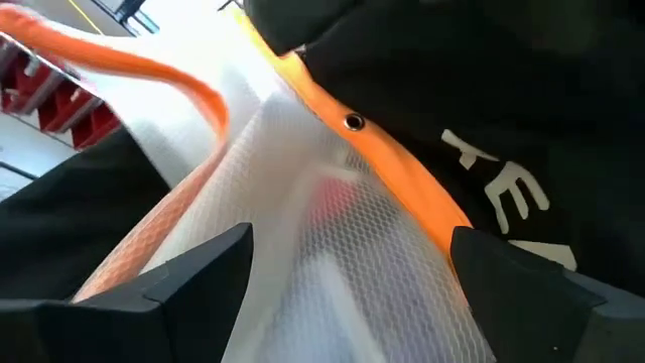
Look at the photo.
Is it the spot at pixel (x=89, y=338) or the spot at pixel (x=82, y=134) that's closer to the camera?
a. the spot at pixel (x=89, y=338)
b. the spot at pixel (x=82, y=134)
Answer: a
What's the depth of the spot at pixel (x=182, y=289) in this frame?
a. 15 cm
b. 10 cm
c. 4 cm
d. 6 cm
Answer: d
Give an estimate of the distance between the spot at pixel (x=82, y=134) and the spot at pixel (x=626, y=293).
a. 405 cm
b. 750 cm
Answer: a
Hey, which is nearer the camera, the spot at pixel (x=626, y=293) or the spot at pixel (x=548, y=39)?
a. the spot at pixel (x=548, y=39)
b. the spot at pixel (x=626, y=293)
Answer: b
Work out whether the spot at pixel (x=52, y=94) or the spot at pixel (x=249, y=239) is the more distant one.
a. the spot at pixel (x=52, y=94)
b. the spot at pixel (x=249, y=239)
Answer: a
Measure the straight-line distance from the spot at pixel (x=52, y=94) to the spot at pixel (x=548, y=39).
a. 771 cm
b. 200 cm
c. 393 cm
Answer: c
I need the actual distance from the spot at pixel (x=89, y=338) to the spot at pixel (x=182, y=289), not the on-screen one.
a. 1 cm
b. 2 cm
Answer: b
